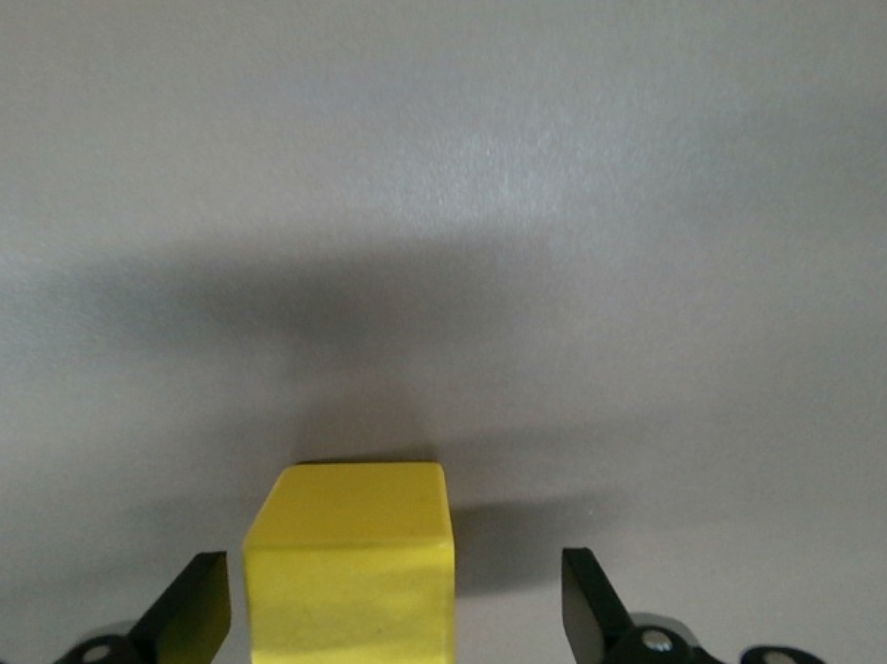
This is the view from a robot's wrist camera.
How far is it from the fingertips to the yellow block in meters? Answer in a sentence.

Distance is 0.036 m.

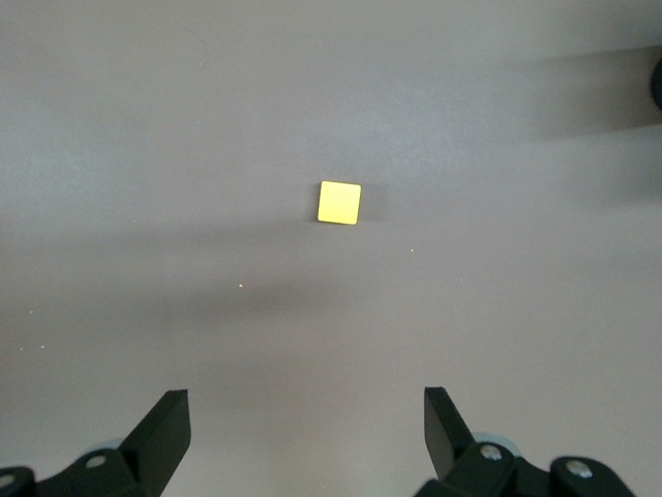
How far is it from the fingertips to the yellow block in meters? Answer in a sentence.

Distance is 0.361 m.

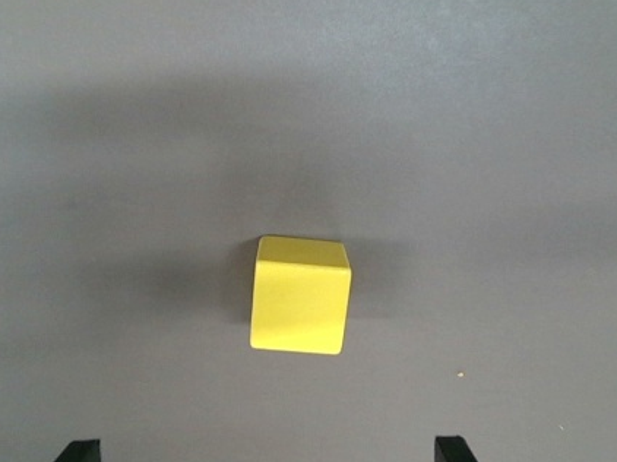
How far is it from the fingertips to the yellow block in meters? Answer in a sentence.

Distance is 0.132 m.

